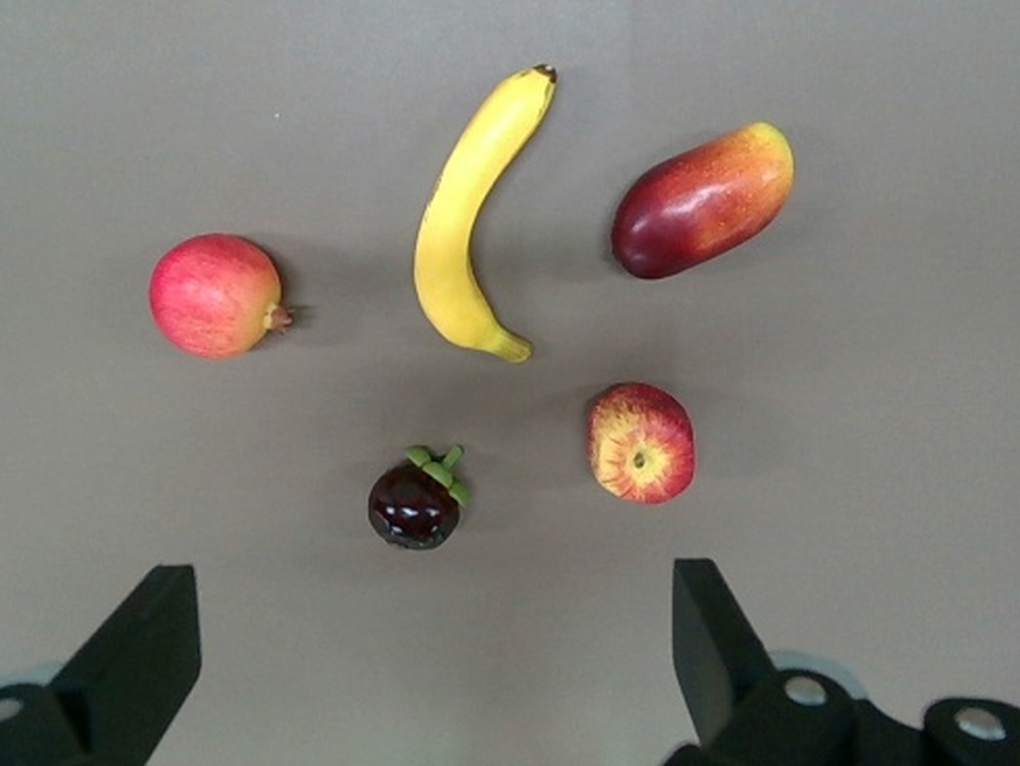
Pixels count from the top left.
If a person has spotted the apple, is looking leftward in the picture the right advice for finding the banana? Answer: yes
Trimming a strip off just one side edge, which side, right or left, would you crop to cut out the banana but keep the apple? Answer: left
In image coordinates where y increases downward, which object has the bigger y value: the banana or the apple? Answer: the apple
